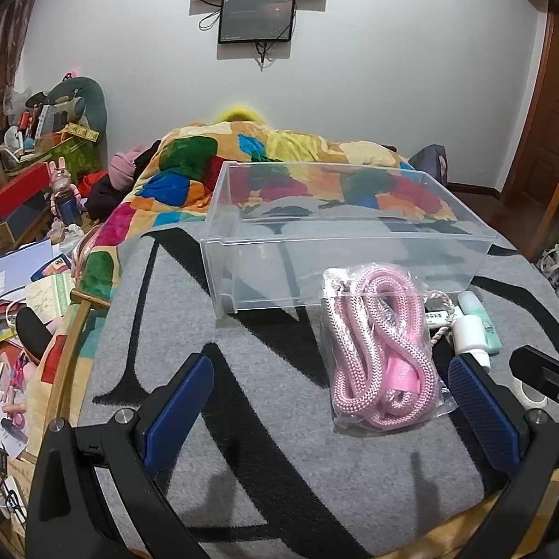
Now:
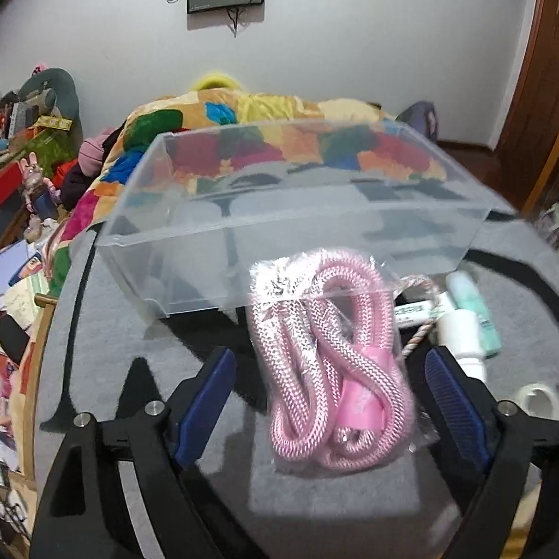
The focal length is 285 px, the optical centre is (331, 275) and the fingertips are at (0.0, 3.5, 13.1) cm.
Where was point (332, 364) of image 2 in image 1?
[381, 344]
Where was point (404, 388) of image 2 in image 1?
[432, 366]
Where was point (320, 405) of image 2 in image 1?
[374, 372]
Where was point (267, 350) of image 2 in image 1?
[335, 331]
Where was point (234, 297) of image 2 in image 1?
[293, 300]
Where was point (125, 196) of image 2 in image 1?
[214, 207]
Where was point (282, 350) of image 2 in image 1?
[346, 331]
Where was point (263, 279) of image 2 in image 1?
[332, 281]
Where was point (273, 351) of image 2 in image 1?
[339, 332]
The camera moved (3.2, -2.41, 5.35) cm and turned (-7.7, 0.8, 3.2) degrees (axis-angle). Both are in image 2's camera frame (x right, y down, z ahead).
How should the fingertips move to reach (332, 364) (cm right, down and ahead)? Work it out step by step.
Same point in image 1: (381, 344)
Lens distortion: small
Without the rotation = (381, 344) rotated by (7.7, -0.8, -3.2) degrees = (378, 302)
Parallax in y = 302 − 364 = -62 px
Pixels from centre = 302 − 275 = 27 px
Depth = (focal length × move down − pixels from centre × move ahead) ÷ parallax = (285 × (-2.41) − 27 × 5.35) ÷ (-62) = (-686.85 − 144.45) ÷ (-62) = -831.3 ÷ (-62) = 13.4 cm
Right of the camera = (x − centre x) × depth ÷ focal length = (332 − 331) × 13.4 ÷ 285 = 0.0 cm
Down from the camera = (y − centre y) × depth ÷ focal length = (364 − 275) × 13.4 ÷ 285 = 4.2 cm
Offset = (right, down, depth) − fingertips = (0.0, 4.2, 13.4) − (0.0, 3.5, 13.1) = (0.0, 0.7, 0.3) cm
Between the fingers? yes
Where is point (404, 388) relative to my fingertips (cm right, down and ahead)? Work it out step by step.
Same point in image 1: (432, 366)
Lens distortion: significant, but it mostly cancels in the depth
Without the rotation = (432, 366) rotated by (7.7, -0.8, -3.2) degrees = (428, 320)
Parallax in y = 320 − 388 = -68 px
Pixels from centre = 320 − 275 = 45 px
Depth = (focal length × move down − pixels from centre × move ahead) ÷ parallax = (285 × (-2.41) − 45 × 5.35) ÷ (-68) = (-686.85 − 240.75) ÷ (-68) = -927.6 ÷ (-68) = 13.6 cm
Right of the camera ≈ 3.8 cm
Down from the camera ≈ 5.9 cm
Offset = (right, down, depth) − fingertips = (3.8, 5.9, 13.6) − (0.0, 3.5, 13.1) = (3.8, 2.4, 0.5) cm
Between the fingers? no
